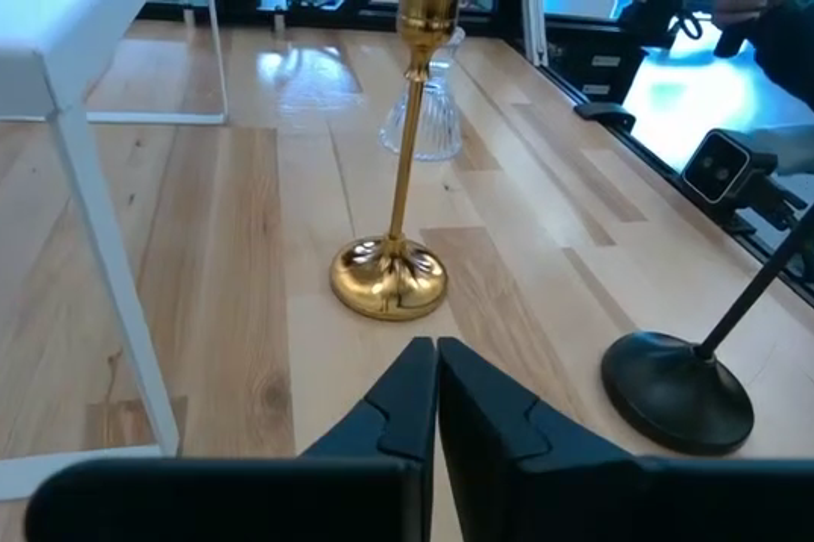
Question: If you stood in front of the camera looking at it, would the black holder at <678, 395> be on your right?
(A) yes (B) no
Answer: B

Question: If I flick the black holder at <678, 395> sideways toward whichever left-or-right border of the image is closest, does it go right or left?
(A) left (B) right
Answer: B

